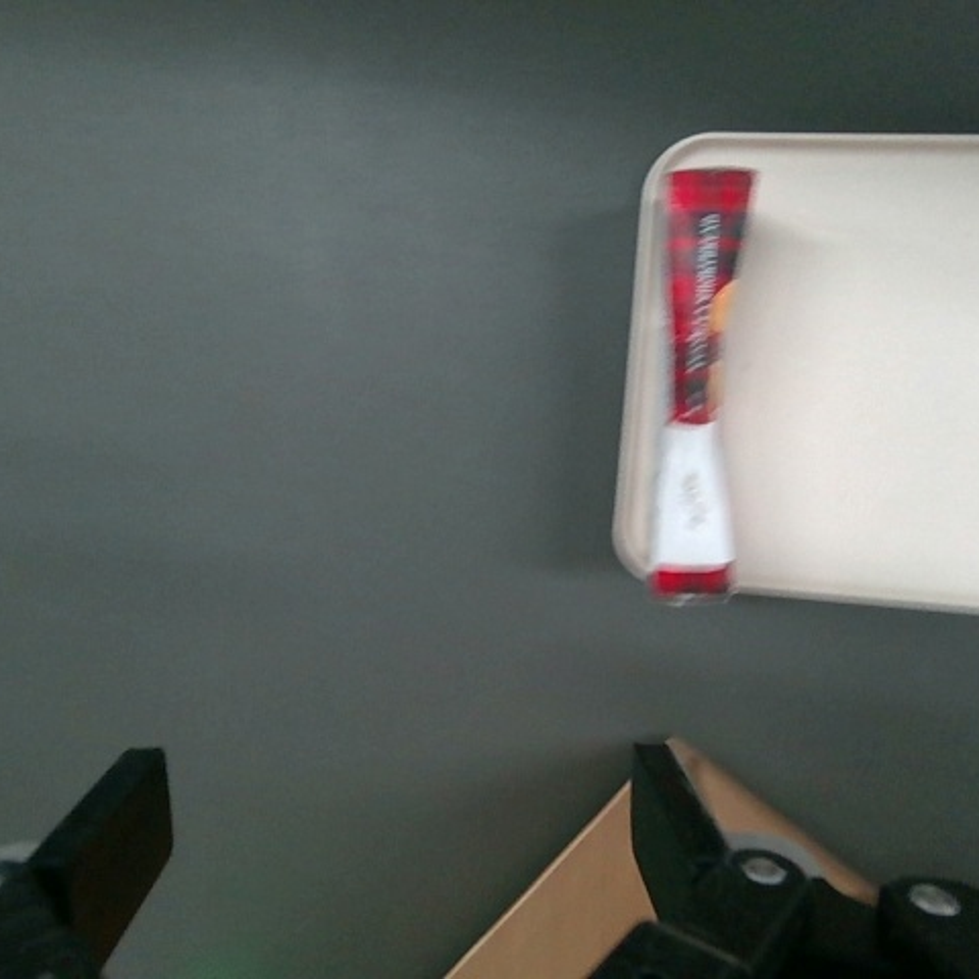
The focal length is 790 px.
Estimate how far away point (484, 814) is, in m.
0.55
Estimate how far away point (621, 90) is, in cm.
45.4
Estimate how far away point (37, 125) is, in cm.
51.6
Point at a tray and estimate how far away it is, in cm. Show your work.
Location: (910, 341)
Opposite edges: (856, 600), (861, 135)
Span in pixels = √((861 - 856)² + (600 - 135)²) = 465 px
True span ≈ 26.9 cm
Depth = focal length · true span / span in pixels = 790 · 26.9 / 465 = 45.7 cm
